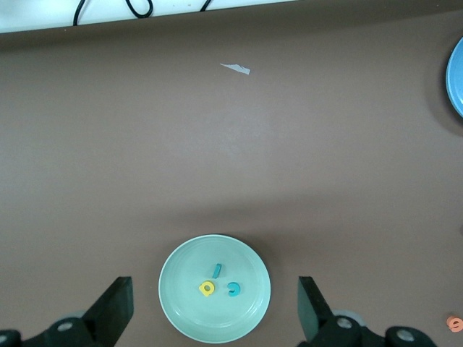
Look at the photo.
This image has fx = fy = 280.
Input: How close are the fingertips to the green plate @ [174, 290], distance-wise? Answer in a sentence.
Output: The Euclidean distance from the gripper fingertips to the green plate @ [174, 290] is 38.8cm.
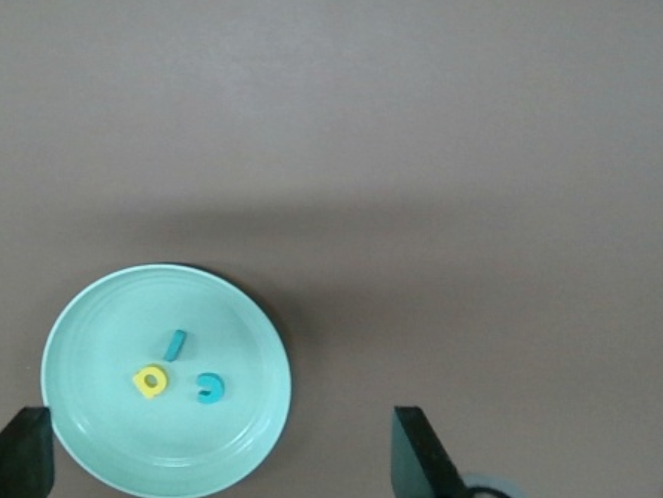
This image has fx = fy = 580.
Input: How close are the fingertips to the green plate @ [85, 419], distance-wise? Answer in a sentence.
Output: The Euclidean distance from the gripper fingertips to the green plate @ [85, 419] is 35.9cm.
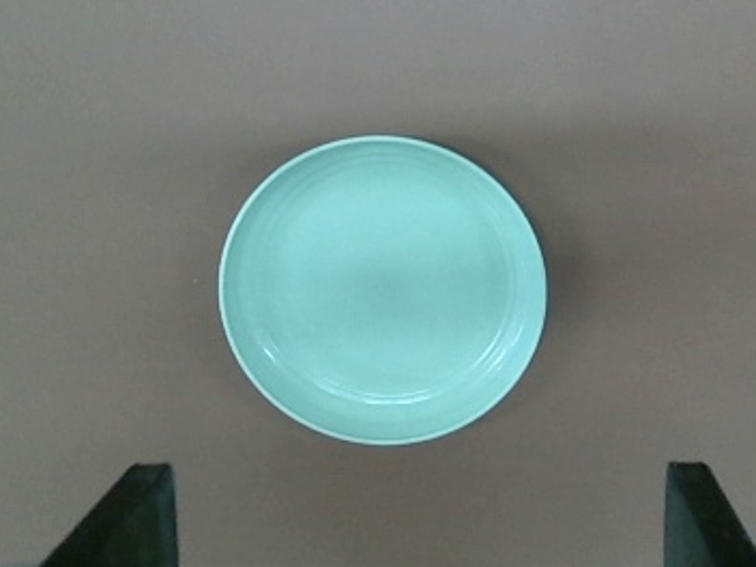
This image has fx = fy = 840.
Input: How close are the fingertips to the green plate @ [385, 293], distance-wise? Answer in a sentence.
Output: The Euclidean distance from the gripper fingertips to the green plate @ [385, 293] is 36.4cm.
